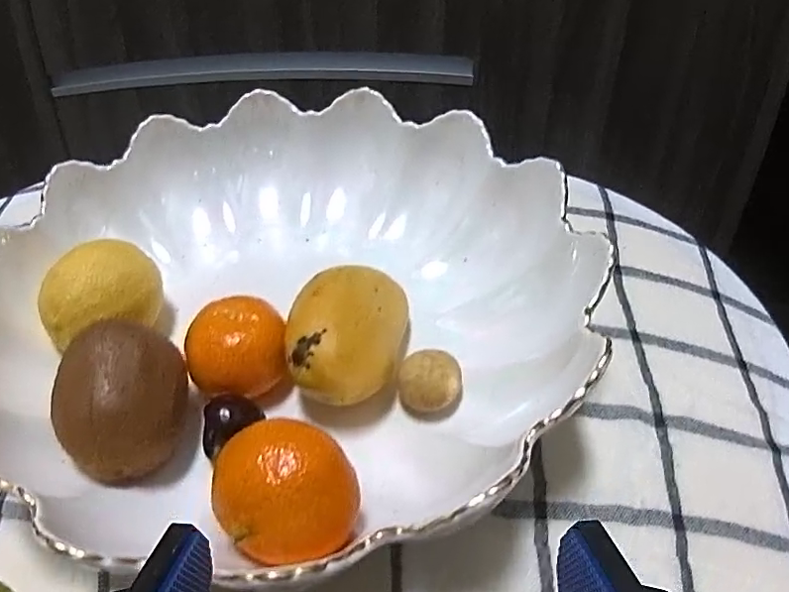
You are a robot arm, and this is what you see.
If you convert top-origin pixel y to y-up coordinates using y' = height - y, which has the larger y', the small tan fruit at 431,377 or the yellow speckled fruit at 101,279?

the yellow speckled fruit

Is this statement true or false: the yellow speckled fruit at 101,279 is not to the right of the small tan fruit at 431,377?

true

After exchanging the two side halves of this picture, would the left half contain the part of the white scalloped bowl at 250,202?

no

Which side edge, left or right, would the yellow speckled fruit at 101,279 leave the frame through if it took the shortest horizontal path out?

left

